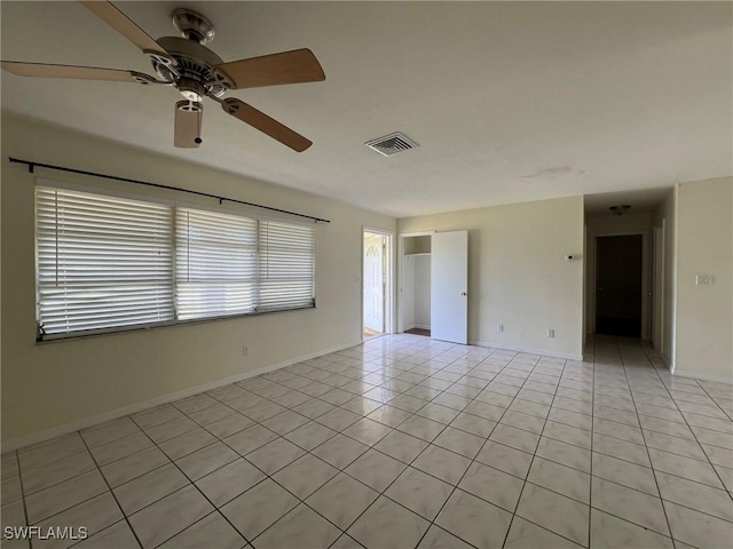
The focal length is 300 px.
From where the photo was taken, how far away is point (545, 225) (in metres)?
4.68

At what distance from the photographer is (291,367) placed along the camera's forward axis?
4133 millimetres

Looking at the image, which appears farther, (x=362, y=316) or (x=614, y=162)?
(x=362, y=316)

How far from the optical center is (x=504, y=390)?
3328mm

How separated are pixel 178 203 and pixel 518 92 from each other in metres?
3.15

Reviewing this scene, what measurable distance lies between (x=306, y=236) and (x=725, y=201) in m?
5.20

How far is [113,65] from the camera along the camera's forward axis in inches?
65.7

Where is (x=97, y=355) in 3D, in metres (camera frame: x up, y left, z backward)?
(-0.70, 2.33, -2.59)

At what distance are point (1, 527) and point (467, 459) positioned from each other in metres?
2.68

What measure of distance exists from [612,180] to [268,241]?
14.3ft

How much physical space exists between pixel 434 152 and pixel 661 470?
9.54 feet

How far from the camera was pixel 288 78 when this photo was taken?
1.30 meters

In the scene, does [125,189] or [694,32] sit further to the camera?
[125,189]

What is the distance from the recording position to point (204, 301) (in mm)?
3322

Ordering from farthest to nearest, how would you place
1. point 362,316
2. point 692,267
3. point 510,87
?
point 362,316 > point 692,267 > point 510,87

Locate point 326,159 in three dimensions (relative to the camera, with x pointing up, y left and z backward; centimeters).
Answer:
(115, 40, -299)

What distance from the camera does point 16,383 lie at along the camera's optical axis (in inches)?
87.7

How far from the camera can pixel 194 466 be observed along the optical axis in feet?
6.78

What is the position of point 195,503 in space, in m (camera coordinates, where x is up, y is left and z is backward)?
(-1.34, 1.00, -1.74)

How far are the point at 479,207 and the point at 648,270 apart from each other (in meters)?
3.56

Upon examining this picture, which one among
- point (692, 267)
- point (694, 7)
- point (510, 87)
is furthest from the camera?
point (692, 267)

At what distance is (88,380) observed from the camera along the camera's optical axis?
254 centimetres

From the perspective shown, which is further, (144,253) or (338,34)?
(144,253)
